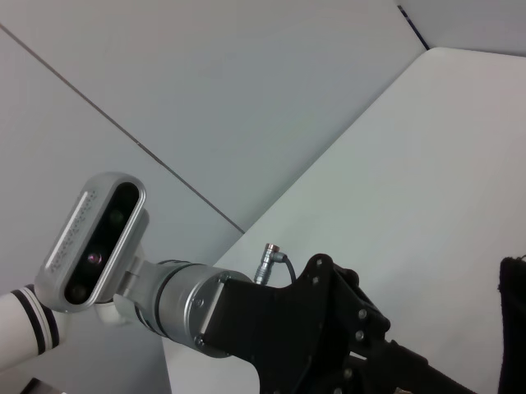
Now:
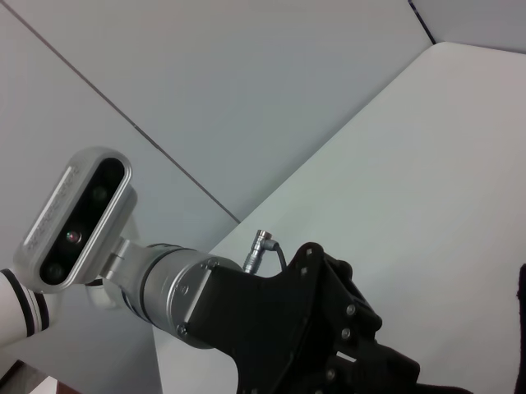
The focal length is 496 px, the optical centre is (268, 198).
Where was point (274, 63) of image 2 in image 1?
[271, 75]
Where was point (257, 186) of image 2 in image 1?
[260, 196]
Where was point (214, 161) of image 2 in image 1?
[216, 173]
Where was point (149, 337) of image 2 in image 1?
[159, 351]
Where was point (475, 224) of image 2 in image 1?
[475, 225]
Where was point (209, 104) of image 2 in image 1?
[209, 118]
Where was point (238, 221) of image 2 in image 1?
[243, 231]
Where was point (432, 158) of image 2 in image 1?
[431, 161]
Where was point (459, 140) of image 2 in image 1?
[457, 143]
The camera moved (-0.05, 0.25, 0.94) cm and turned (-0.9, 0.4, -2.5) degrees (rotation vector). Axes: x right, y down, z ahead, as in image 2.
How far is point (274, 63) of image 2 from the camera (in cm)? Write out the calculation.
In image 1: (271, 75)
Lens distortion: small
Corrected for the turn = (271, 75) rotated by (0.9, -0.4, 2.5) degrees = (273, 67)
Disparity in y = 67 - 63 = 4 px, too small to triangulate
Depth by eye ≈ 70.1 cm
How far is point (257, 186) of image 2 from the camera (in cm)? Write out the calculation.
In image 1: (260, 196)
Lens distortion: small
Corrected for the turn = (260, 196) rotated by (0.9, -0.4, 2.5) degrees = (257, 188)
Disparity in y = 188 - 186 = 2 px, too small to triangulate
Depth by eye ≈ 77.3 cm
